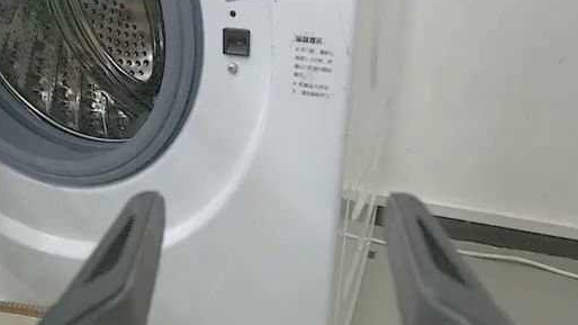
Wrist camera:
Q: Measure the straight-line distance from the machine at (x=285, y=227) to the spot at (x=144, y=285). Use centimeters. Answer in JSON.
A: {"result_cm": 39.4}
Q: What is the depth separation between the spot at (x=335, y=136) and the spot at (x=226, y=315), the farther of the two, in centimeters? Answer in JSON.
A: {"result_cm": 11.6}
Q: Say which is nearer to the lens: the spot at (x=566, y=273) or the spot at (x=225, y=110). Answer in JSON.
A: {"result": "spot at (x=225, y=110)"}
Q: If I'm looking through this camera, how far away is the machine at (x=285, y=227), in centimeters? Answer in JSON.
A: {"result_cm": 48.4}
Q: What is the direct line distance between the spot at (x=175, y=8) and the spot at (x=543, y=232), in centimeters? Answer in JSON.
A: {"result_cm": 80.3}
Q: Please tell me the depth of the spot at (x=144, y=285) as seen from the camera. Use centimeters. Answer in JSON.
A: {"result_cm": 9.3}
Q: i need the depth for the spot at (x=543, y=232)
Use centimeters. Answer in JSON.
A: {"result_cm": 98.8}
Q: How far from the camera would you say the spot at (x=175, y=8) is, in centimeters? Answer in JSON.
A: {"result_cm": 44.4}
